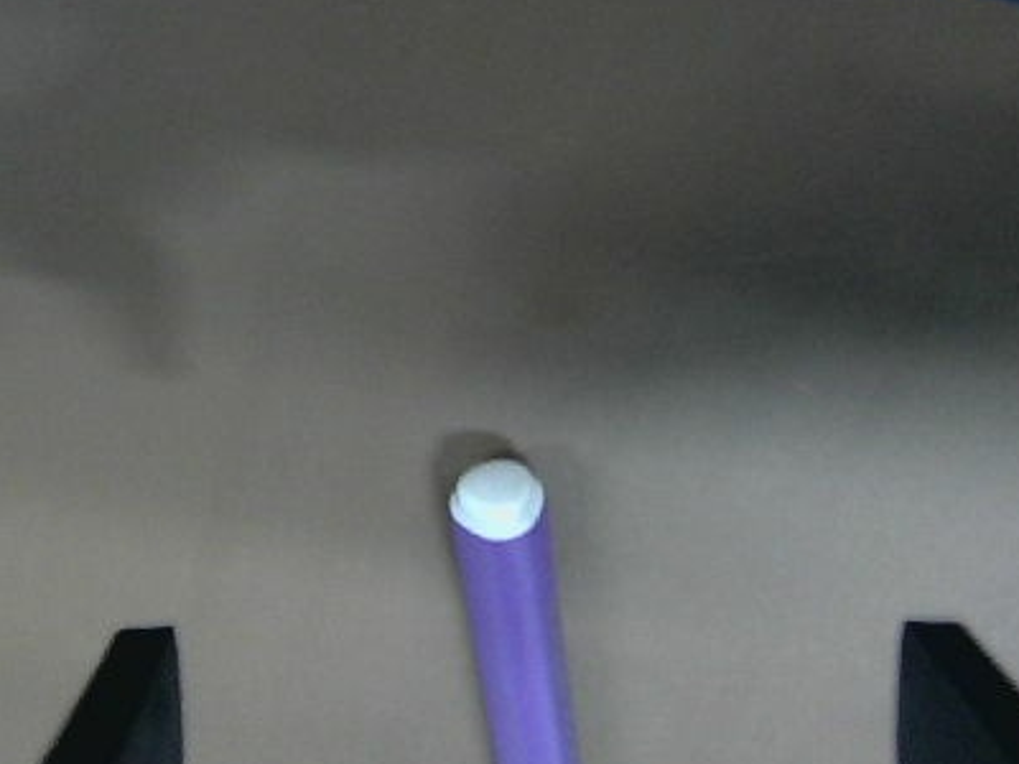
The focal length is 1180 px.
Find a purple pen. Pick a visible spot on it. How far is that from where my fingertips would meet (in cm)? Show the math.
Where the fingertips would meet: pixel (543, 639), depth ≈ 16.0 cm
Purple pen: pixel (500, 523), depth ≈ 18.7 cm
Forward = object depth − fingertip depth = 18.7 − 16.0 = 2.7 cm
Right of the fingertips ≈ -0.5 cm
Down from the fingertips ≈ -0.9 cm
Straight-line distance = √(forward² + right² + down²) = √(2.7² + (-0.5)² + (-0.9)²) = 2.9 cm
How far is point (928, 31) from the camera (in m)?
0.17
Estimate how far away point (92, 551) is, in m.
0.20
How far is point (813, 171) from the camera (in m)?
0.17
